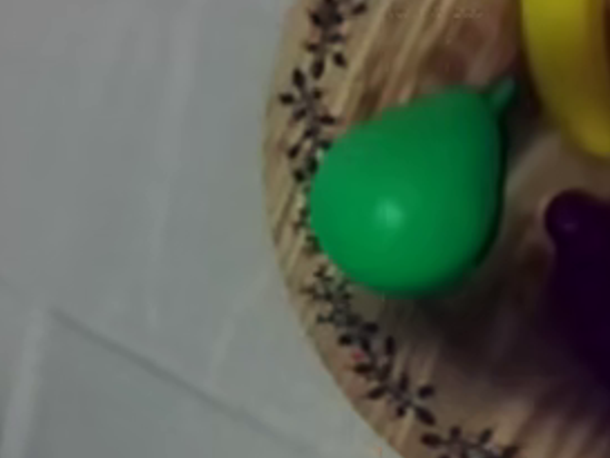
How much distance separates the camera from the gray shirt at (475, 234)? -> This image doesn't seem to have a gray shirt in it.
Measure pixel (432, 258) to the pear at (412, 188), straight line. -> around 25 mm
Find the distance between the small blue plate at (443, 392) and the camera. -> I don't see the small blue plate anywhere in the frame.
